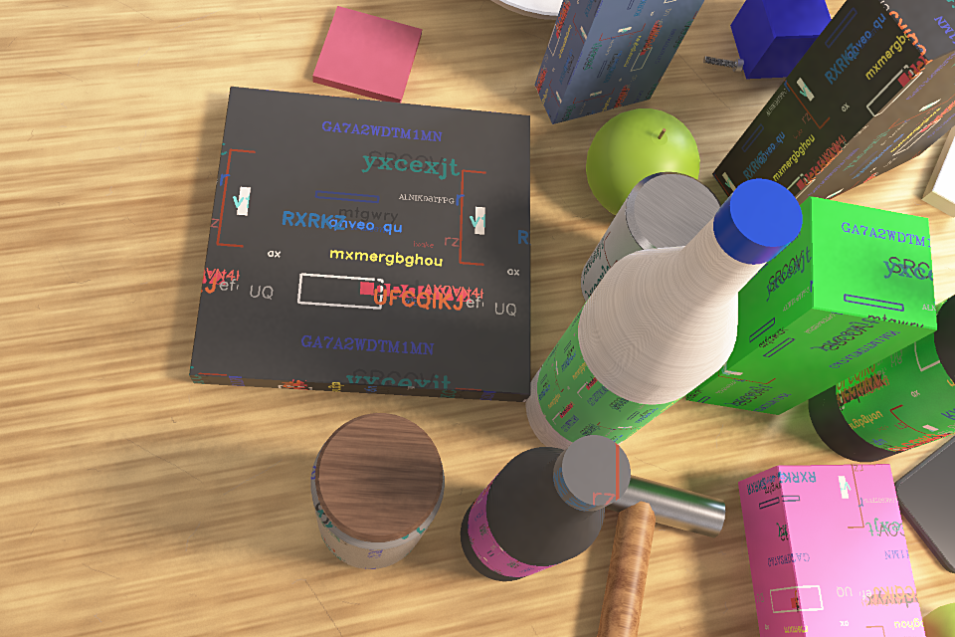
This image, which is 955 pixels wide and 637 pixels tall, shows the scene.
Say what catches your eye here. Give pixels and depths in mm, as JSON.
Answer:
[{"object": "jar", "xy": [376, 489], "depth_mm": 439}, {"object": "box", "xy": [827, 307], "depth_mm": 465}]

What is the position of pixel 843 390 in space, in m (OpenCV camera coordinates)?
(0.252, 0.050, 0.603)

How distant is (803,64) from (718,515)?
30.2 cm

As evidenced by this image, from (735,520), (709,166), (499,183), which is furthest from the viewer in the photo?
(709,166)

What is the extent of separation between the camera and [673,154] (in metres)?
0.620

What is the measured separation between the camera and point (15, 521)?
0.545 meters

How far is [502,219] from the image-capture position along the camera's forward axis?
644 millimetres

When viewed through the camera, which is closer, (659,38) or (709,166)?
(659,38)

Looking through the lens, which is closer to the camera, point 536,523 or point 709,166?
point 536,523

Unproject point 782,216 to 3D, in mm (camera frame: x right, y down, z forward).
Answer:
(120, -40, 345)

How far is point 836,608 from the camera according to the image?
53.6 cm

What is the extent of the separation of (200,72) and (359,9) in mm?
140

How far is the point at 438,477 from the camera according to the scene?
17.53 inches

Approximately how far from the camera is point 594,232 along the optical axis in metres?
0.675

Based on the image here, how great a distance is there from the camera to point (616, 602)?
1.825ft

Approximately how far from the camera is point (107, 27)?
2.225 feet

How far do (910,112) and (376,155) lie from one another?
36.9 centimetres

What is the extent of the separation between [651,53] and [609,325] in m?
0.305
